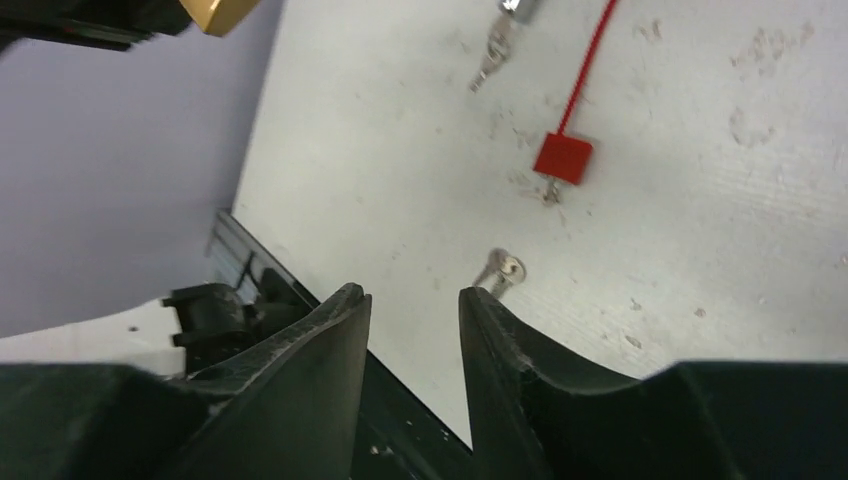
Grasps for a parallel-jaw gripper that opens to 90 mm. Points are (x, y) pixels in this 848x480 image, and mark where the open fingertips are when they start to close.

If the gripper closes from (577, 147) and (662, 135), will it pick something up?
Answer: No

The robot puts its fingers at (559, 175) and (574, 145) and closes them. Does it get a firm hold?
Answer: No

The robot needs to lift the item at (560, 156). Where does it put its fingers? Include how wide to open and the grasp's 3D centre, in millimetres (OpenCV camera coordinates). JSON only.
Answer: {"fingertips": [[537, 129], [614, 179]], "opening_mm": 73, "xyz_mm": [112, -63, 317]}

